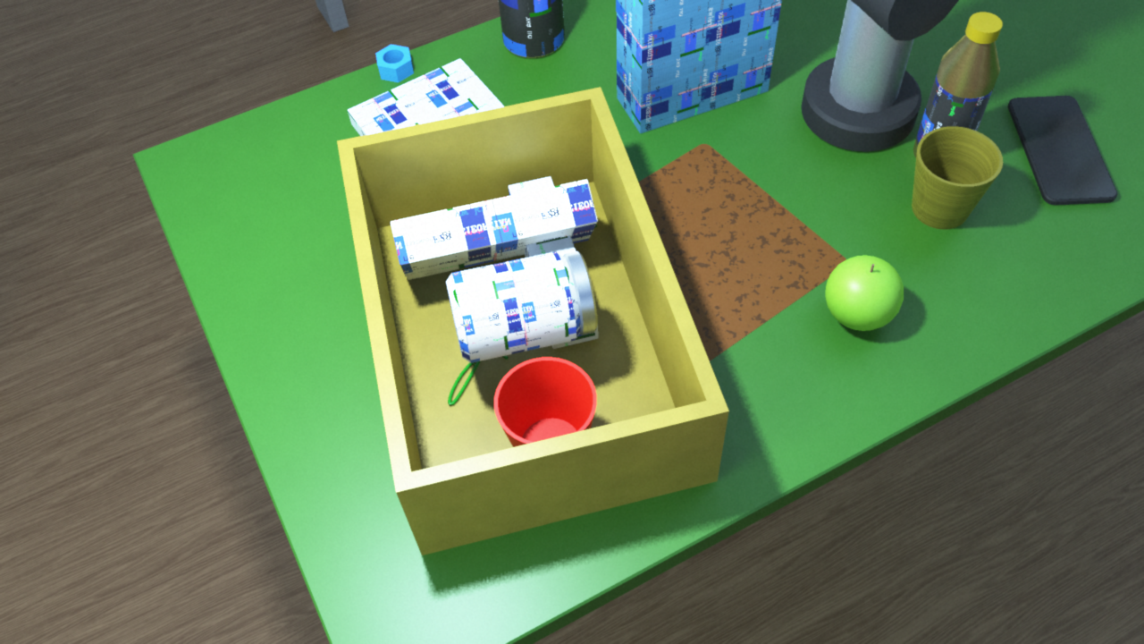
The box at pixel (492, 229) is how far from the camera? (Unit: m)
The depth is 0.956 meters.
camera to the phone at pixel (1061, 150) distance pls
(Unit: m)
It's roughly 1.088 meters from the lens.
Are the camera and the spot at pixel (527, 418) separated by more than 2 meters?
No.
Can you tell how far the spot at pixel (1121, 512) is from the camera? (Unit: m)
It's 1.733 meters away.
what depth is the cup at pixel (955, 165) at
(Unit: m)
I'd estimate 1.046 meters.
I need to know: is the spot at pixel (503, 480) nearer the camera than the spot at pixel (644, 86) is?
Yes.
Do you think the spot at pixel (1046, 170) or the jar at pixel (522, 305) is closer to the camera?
The jar at pixel (522, 305) is nearer the lens.
